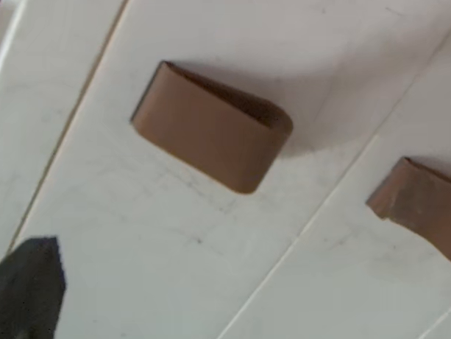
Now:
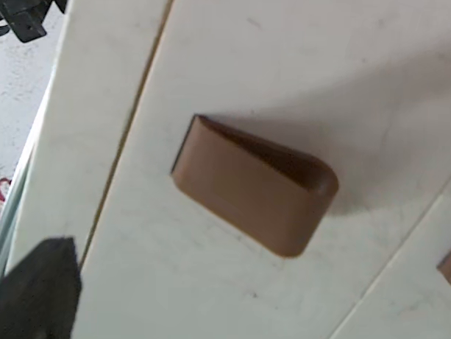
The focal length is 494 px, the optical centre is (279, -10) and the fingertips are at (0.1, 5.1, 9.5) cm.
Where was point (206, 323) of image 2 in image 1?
[147, 275]
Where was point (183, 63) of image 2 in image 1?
[156, 9]
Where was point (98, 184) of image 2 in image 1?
[53, 133]
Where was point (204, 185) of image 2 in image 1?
[165, 129]
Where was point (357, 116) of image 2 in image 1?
[311, 65]
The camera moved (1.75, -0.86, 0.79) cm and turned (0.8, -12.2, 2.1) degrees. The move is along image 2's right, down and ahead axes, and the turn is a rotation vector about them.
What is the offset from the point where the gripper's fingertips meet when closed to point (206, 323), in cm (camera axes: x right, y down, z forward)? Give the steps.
Same point in image 1: (147, 275)
Lens distortion: small
Without the rotation = (147, 275) rotated by (-0.8, 12.2, -2.1) degrees = (265, 278)
Disparity in x = 265 - 206 = 59 px
Pixels from centre = 265 - 279 = -14 px
Depth = (focal length × move right - pixels from centre × move ahead) / disparity = (494 × 1.75 - (-14) × 0.79) / 59 = (864.5 - (-11.06)) / 59 = 875.56 / 59 = 14.8 cm
Right of the camera ≈ -2.2 cm
Down from the camera ≈ 9.3 cm
Offset = (right, down, depth) - fingertips = (-2.2, 9.3, 14.8) - (0.1, 5.1, 9.5) = (-2.3, 4.2, 5.3) cm
If I closed now, would that point be between the fingertips? no
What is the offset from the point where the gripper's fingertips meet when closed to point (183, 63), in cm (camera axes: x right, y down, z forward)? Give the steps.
Same point in image 1: (156, 9)
Lens distortion: small
Without the rotation = (156, 9) rotated by (-0.8, 12.2, -2.1) degrees = (264, 18)
Disparity in x = 264 - 183 = 81 px
Pixels from centre = 264 - 279 = -15 px
Depth = (focal length × move right - pixels from centre × move ahead) / disparity = (494 × 1.75 - (-15) × 0.79) / 81 = (864.5 - (-11.85)) / 81 = 876.35 / 81 = 10.8 cm
Right of the camera = (x - centre x) × depth / focal length = (183 - 279) × 10.8 / 494 = -2.1 cm
Down from the camera = (y - centre y) × depth / focal length = (63 - (-10)) × 10.8 / 494 = 1.6 cm
Offset = (right, down, depth) - fingertips = (-2.1, 1.6, 10.8) - (0.1, 5.1, 9.5) = (-2.2, -3.5, 1.3) cm
If I closed now, would that point be between the fingertips? no
